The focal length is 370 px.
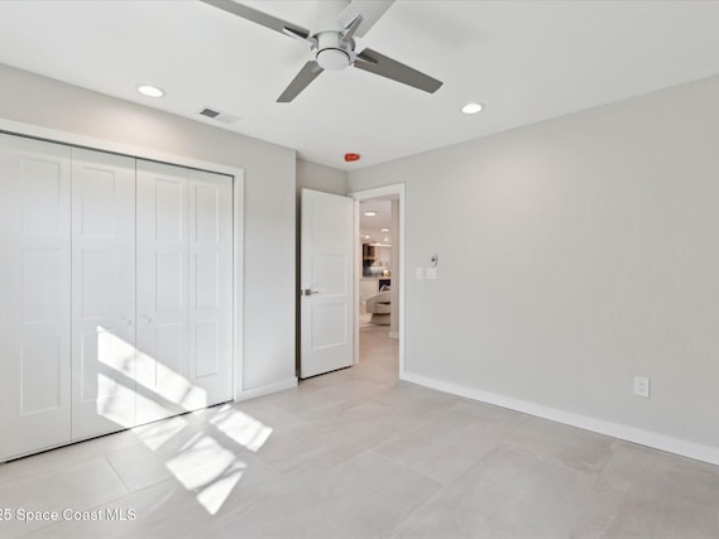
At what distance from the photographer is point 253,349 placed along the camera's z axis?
3595mm

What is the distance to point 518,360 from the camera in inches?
128

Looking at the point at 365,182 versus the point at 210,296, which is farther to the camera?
the point at 365,182

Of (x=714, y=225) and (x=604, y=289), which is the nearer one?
(x=714, y=225)

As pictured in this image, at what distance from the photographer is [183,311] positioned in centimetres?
319

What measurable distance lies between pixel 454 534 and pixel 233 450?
5.04 feet

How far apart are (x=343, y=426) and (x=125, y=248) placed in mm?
2152

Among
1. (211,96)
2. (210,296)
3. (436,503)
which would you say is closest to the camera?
(436,503)

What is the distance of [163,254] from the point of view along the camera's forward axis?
305 cm

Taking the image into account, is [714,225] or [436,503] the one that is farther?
[714,225]

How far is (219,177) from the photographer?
338 cm

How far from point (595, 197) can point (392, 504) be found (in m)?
2.59

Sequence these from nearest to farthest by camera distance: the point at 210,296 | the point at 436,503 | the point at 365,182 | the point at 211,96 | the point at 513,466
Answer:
the point at 436,503 → the point at 513,466 → the point at 211,96 → the point at 210,296 → the point at 365,182

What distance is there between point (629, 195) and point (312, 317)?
3136 mm

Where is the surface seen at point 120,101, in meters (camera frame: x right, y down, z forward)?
(-1.77, -1.25, 2.80)

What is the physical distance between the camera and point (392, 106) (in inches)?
112

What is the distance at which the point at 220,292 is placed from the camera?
3414mm

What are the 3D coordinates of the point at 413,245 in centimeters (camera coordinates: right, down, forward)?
(60, -26, 405)

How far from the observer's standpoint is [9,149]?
2.40 meters

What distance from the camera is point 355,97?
8.91 feet

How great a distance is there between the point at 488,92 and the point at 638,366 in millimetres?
2239

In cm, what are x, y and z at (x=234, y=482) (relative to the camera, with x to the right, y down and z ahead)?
(-72, 123, 216)

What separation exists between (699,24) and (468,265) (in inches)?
87.8
